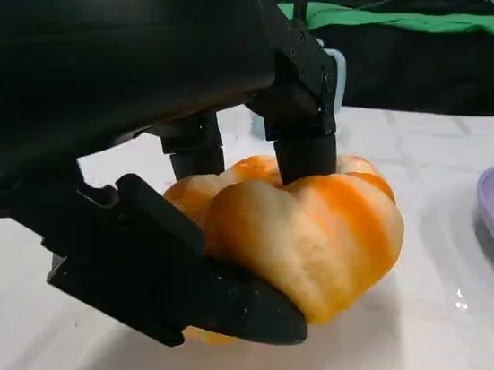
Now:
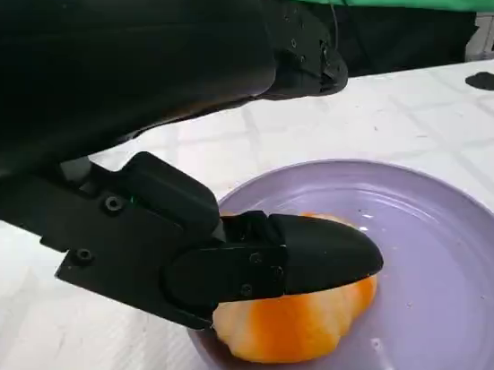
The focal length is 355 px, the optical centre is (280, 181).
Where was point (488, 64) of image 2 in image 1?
out of view
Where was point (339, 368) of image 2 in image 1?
out of view
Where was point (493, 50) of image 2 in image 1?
out of view
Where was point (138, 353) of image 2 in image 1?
[427, 265]
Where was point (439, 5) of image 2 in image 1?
out of view
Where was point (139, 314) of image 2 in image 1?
[415, 239]
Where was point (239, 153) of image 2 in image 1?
[465, 151]
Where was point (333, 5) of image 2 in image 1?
out of view
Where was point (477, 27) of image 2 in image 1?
out of view
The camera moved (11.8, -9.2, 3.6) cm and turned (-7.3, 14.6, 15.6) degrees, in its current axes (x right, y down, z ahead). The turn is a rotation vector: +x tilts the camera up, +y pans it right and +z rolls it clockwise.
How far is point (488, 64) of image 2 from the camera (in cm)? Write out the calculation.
Match in image 1: out of view, so can't triangulate
Depth by eye ~ 53.5 cm
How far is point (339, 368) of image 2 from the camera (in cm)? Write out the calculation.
Match in image 1: out of view, so can't triangulate
Depth by eye ~ 18.1 cm
